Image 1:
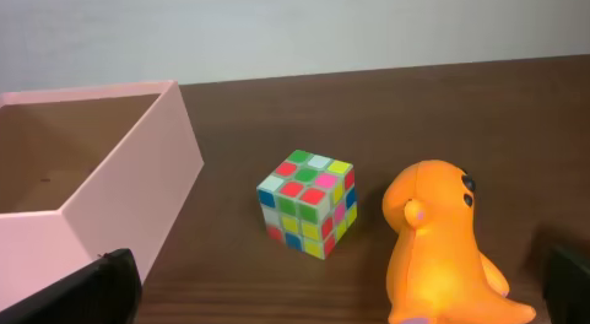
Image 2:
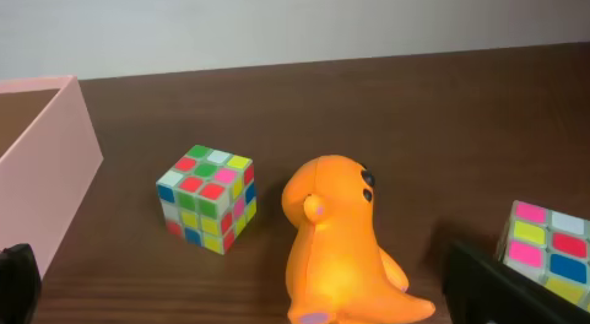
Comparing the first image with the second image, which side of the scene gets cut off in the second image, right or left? left
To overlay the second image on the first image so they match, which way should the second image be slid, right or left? right
